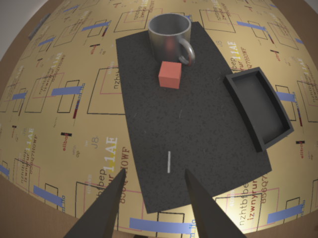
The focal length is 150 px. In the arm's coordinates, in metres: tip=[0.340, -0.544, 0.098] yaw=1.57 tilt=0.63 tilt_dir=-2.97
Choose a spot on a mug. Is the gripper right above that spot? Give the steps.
Mug: pixel (171, 43)
Where the gripper would land if it went straight down: (160, 171)
Error right in the image ≈ 0.025 m
Error up in the image ≈ 0.192 m
Image right, in the arm's axes = (cos(yaw), sin(yaw)) = (cos(1.57), sin(1.57)) = (0.001, 1.000)
Image up, in the arm's axes = (-sin(yaw), cos(yaw)) = (-1.000, 0.001)
Move = error right × image right + error up × image up = 0.025 × (0.001, 1.000) + 0.192 × (-1.000, 0.001) = (-0.192, 0.025) m
Goal = tip + move = (0.340, -0.544) + (-0.192, 0.025) = (0.148, -0.519) m
Length of the move = √((-0.192)² + 0.025²) = 0.194 m
Lined up (within 0.02 m)? 0.194 ≥ 0.02, so no
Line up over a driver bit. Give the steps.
Driver bit: pixel (169, 161)
Where the gripper would land if it went straight down: (160, 171)
Error right in the image ≈ 0.014 m
Error up in the image ≈ 0.014 m
Image right, in the arm's axes = (cos(yaw), sin(yaw)) = (cos(1.57), sin(1.57)) = (0.001, 1.000)
Image up, in the arm's axes = (-sin(yaw), cos(yaw)) = (-1.000, 0.001)
Move = error right × image right + error up × image up = 0.014 × (0.001, 1.000) + 0.014 × (-1.000, 0.001) = (-0.014, 0.014) m
Goal = tip + move = (0.340, -0.544) + (-0.014, 0.014) = (0.326, -0.530) m
Length of the move = √((-0.014)² + 0.014²) = 0.01980 m
Lined up already (within 0.02 m)? 0.01980 < 0.02, so yes
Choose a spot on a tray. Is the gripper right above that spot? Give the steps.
Tray: pixel (259, 107)
Where the gripper would land if it went straight down: (160, 171)
Error right in the image ≈ 0.182 m
Error up in the image ≈ 0.099 m
Image right, in the arm's axes = (cos(yaw), sin(yaw)) = (cos(1.57), sin(1.57)) = (0.001, 1.000)
Image up, in the arm's axes = (-sin(yaw), cos(yaw)) = (-1.000, 0.001)
Move = error right × image right + error up × image up = 0.182 × (0.001, 1.000) + 0.099 × (-1.000, 0.001) = (-0.099, 0.182) m
Goal = tip + move = (0.340, -0.544) + (-0.099, 0.182) = (0.241, -0.362) m
Length of the move = √((-0.099)² + 0.182²) = 0.207 m
Lined up (within 0.02 m)? 0.207 ≥ 0.02, so no
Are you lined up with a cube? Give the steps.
Cube: pixel (170, 74)
Where the gripper would land if it went straight down: (160, 171)
Error right in the image ≈ 0.019 m
Error up in the image ≈ 0.147 m
Image right, in the arm's axes = (cos(yaw), sin(yaw)) = (cos(1.57), sin(1.57)) = (0.001, 1.000)
Image up, in the arm's axes = (-sin(yaw), cos(yaw)) = (-1.000, 0.001)
Move = error right × image right + error up × image up = 0.019 × (0.001, 1.000) + 0.147 × (-1.000, 0.001) = (-0.147, 0.019) m
Goal = tip + move = (0.340, -0.544) + (-0.147, 0.019) = (0.193, -0.525) m
Length of the move = √((-0.147)² + 0.019²) = 0.148 m
Lined up (within 0.02 m)? 0.148 ≥ 0.02, so no
